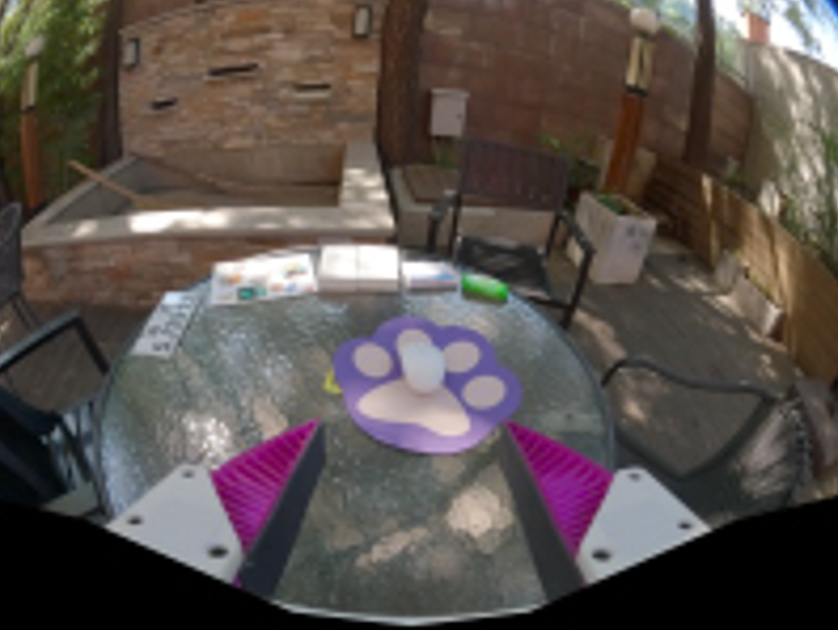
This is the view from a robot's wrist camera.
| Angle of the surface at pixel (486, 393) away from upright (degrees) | 89° |
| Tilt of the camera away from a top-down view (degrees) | 51° |
